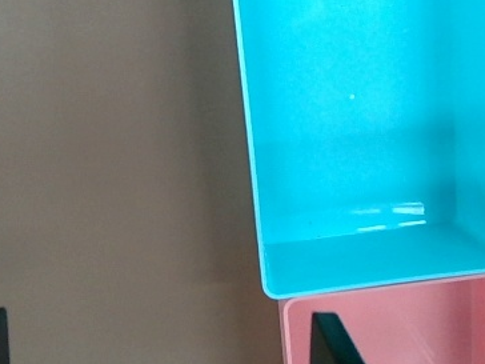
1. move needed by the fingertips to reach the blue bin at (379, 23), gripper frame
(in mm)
Right 199 mm / up 131 mm / forward 377 mm
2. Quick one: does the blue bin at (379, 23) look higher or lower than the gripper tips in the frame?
Higher
